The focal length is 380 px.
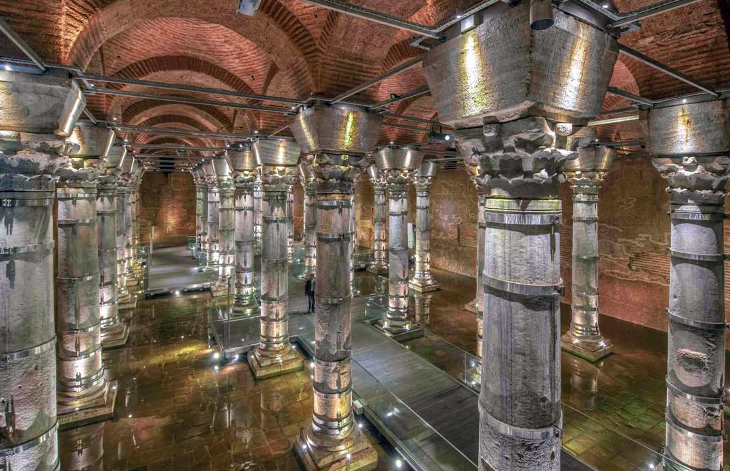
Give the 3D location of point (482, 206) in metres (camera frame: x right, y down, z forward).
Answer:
(2.76, -0.68, 8.85)

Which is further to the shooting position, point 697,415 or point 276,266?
point 276,266

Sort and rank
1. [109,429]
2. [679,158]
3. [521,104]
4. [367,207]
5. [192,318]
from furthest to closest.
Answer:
1. [367,207]
2. [192,318]
3. [109,429]
4. [679,158]
5. [521,104]

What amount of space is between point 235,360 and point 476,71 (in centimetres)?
829

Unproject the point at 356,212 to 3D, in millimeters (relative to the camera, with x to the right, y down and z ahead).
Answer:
(-509, -1475, 24417)

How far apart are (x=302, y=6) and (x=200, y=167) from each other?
15.4 m

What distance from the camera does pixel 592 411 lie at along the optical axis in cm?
706

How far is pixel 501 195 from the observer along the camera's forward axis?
9.13 feet

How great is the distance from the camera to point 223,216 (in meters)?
13.8

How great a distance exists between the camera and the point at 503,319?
109 inches

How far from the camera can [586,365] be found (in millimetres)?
8931

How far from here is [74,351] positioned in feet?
22.6

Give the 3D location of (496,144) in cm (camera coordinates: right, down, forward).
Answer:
(95, -66, 272)

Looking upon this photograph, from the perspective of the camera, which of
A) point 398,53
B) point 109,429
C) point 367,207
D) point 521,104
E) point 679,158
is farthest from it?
point 367,207

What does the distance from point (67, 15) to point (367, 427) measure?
6628 millimetres

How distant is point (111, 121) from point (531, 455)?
820 cm

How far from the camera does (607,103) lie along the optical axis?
8.74 m

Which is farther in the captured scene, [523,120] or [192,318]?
[192,318]

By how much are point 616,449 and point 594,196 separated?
18.7 feet

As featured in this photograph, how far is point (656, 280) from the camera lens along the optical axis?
10744 millimetres

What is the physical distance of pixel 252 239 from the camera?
11.8 metres

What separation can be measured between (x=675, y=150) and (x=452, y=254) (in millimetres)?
14021

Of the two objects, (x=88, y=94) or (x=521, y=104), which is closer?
(x=521, y=104)
